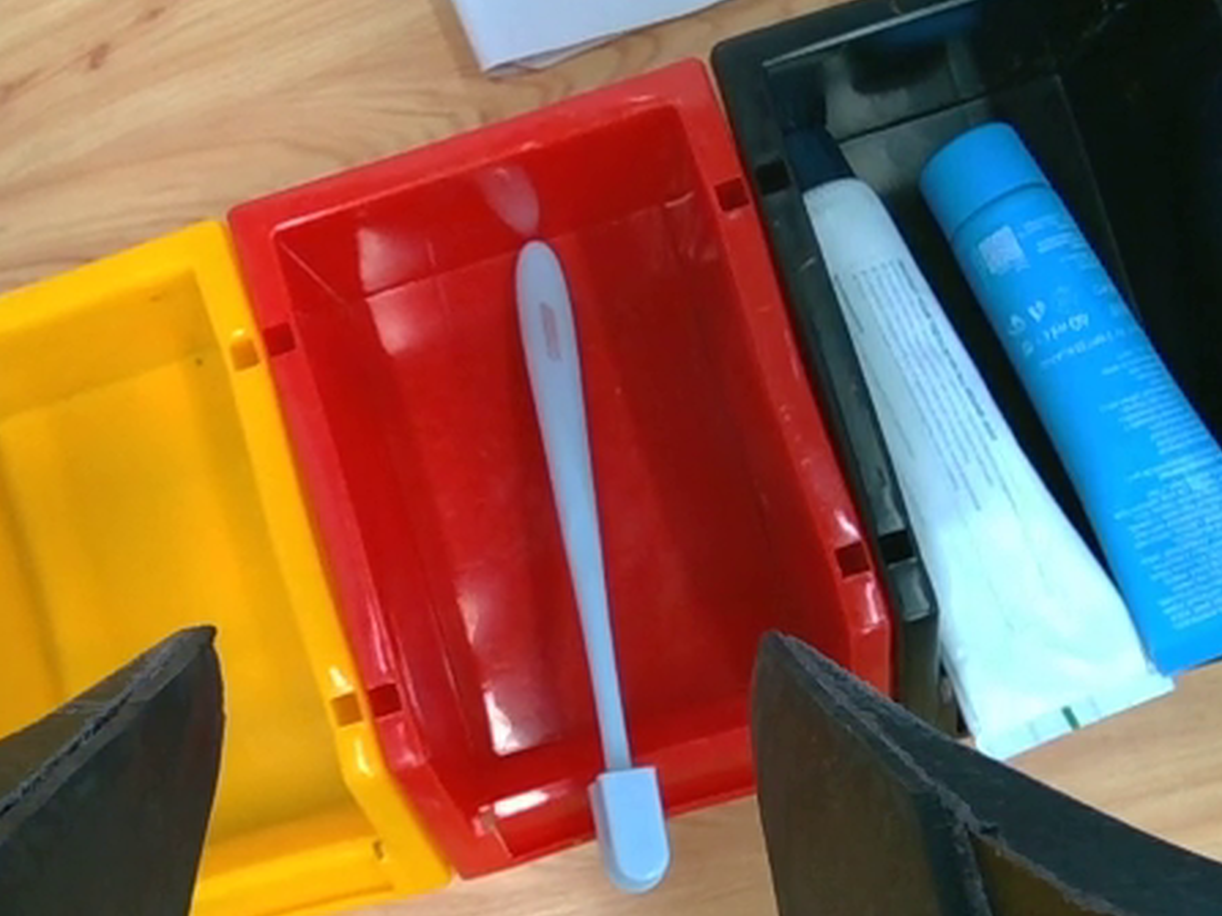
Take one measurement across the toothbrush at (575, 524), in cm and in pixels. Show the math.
Actual size ≈ 17.9 cm
Edges: (524, 248), (642, 888)
Apparent size = √((642 - 524)² + (888 - 248)²) = 651 px
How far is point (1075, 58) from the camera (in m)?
0.324
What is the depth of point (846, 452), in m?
0.271
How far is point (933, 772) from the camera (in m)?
0.098
